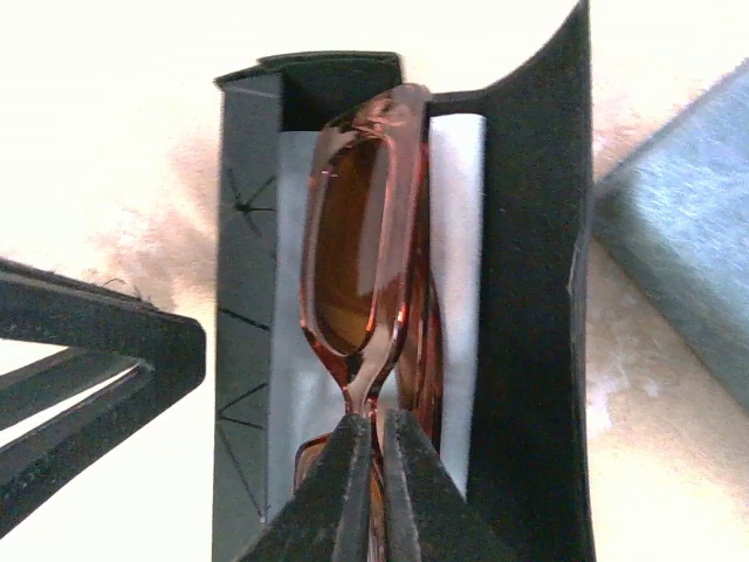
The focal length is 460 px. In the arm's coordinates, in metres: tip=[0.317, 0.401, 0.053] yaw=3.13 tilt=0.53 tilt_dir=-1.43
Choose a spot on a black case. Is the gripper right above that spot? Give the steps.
Black case: at (529, 463)
Going straight down, the gripper lands at: (377, 438)
Offset right in the image ≈ 0.029 m
Offset up in the image ≈ -0.003 m
Image right, in the arm's axes = (cos(yaw), sin(yaw)) = (cos(3.13), sin(3.13)) = (-1.000, 0.012)
Image up, in the arm's axes = (-sin(yaw), cos(yaw)) = (-0.012, -1.000)
Move = offset right · image right + offset up · image up = 0.029 · (-1.000, 0.012) + (-0.003) · (-0.012, -1.000) = (-0.029, 0.003) m
Target = tip + move = (0.317, 0.401) + (-0.029, 0.003) = (0.288, 0.404) m
Distance to move = √((-0.029)² + 0.003²) = 0.029 m
Lined up (within 0.02 m)? 0.029 ≥ 0.02, so no
